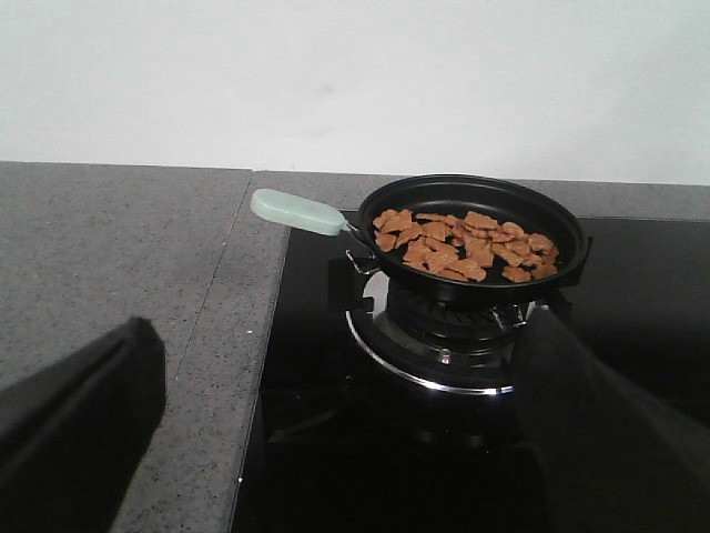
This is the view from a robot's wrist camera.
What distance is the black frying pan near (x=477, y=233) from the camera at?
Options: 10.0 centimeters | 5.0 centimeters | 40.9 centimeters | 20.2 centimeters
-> 40.9 centimeters
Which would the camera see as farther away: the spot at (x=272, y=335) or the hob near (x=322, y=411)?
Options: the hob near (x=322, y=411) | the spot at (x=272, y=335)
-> the spot at (x=272, y=335)
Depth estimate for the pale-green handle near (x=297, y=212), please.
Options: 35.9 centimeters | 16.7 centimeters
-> 35.9 centimeters
